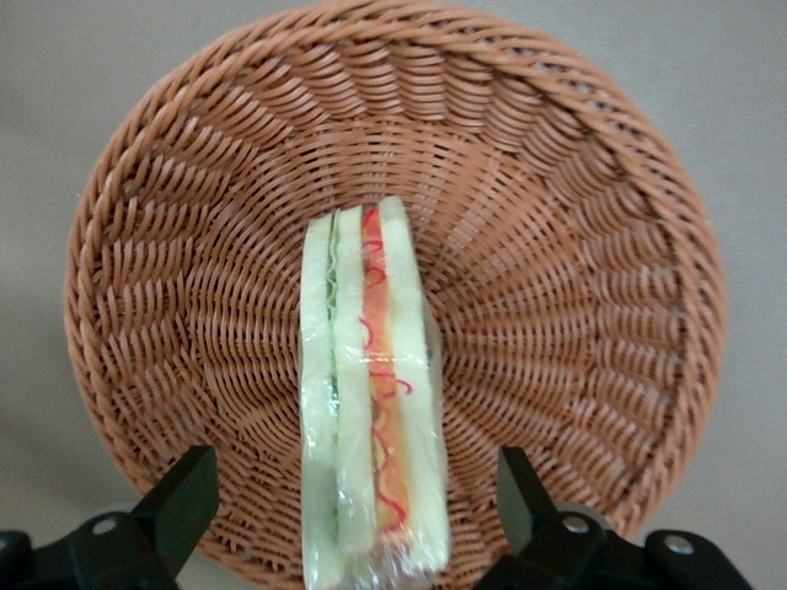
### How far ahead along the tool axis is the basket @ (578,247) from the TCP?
8.3 centimetres.

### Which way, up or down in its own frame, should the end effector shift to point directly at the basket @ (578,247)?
Up.

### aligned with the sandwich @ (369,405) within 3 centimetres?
Yes.

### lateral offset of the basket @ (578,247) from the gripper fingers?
Right: 10.2 centimetres.

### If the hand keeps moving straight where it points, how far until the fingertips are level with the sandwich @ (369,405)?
1.2 centimetres.

